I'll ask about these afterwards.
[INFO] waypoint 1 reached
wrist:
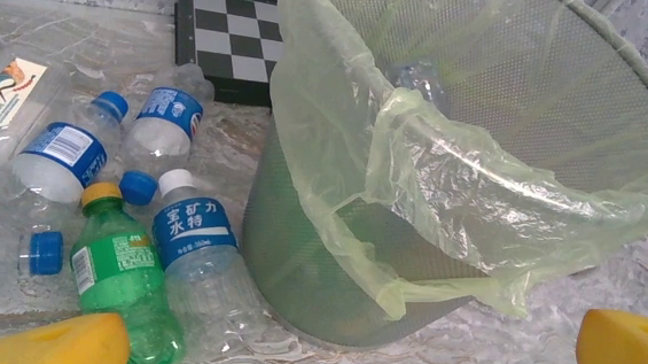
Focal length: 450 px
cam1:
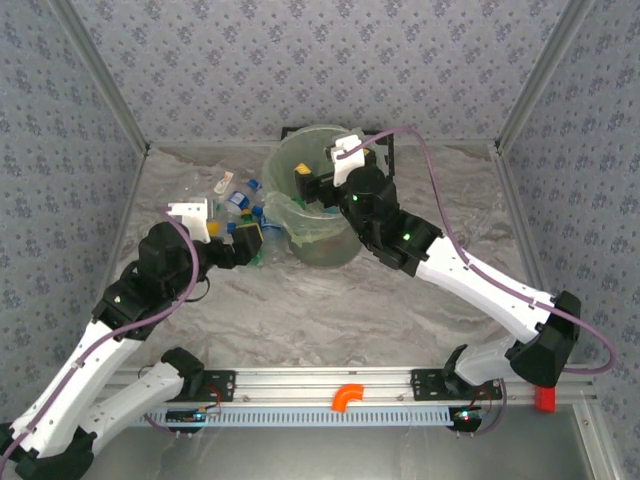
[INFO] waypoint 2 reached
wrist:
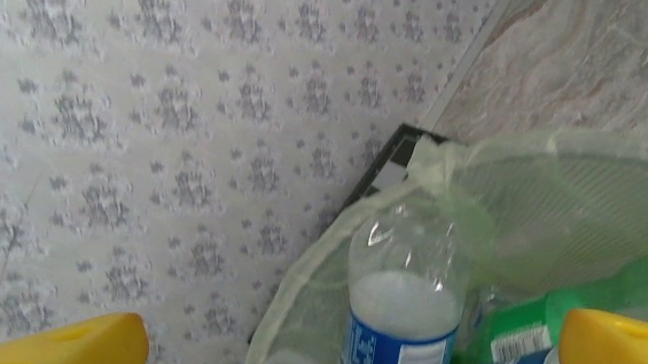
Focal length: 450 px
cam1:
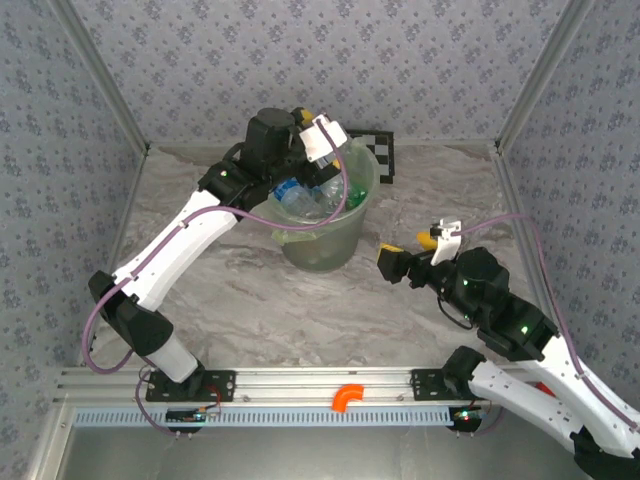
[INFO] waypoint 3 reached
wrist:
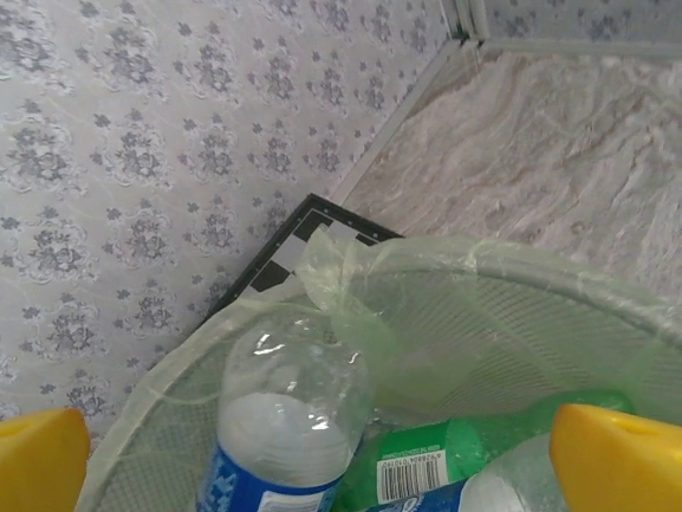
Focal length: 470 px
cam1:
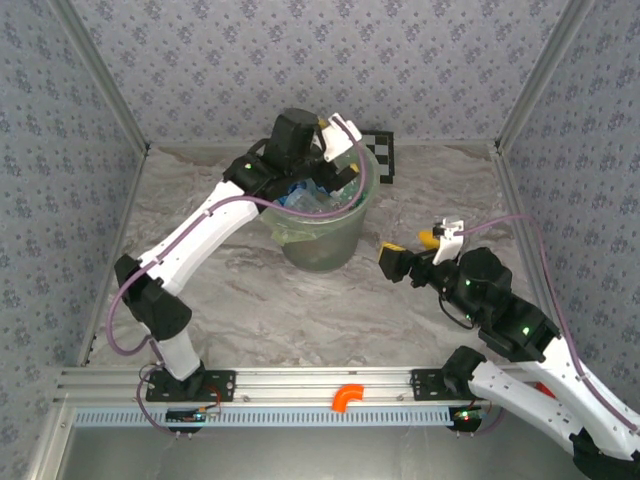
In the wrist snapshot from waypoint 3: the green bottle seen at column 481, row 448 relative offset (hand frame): 64 mm right, 69 mm down, 60 mm forward.
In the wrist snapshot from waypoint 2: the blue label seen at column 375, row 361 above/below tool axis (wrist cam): 105 mm down.
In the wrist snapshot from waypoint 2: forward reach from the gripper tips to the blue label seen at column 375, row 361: 86 mm.
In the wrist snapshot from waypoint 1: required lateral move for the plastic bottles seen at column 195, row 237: Left.
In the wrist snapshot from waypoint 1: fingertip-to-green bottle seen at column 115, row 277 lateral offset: 166 mm left.
